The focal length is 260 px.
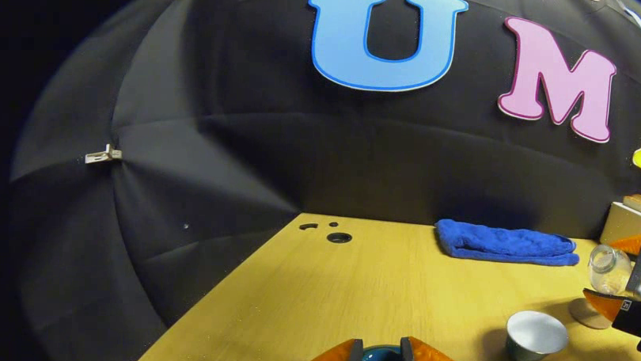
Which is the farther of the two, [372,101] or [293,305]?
[372,101]

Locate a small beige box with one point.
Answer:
(623,222)

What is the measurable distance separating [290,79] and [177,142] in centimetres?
32.3

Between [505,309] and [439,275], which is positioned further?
[439,275]

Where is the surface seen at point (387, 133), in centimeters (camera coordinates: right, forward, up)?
(13.7, 51.7, 11.8)

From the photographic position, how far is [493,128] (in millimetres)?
438

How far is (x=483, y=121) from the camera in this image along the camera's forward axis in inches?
17.38

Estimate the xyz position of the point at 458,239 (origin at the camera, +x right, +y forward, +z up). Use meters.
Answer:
(0.278, 0.439, -0.130)

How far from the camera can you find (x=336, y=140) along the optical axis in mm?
554

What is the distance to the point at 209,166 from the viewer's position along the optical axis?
0.604 m

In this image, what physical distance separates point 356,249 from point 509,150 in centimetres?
42.1

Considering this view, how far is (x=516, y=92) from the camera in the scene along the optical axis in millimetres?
387

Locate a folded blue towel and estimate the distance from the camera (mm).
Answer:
(506,245), 426 mm

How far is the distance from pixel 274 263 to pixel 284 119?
0.349 meters

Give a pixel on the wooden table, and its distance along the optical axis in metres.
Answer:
(312, 300), 0.309 metres

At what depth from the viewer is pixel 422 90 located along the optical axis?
1.502 ft

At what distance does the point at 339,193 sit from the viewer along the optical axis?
61.2cm

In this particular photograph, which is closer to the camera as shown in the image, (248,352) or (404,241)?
(248,352)

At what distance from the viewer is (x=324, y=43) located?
46.4 cm

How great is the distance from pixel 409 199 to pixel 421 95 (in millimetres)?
277

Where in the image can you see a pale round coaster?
(588, 317)
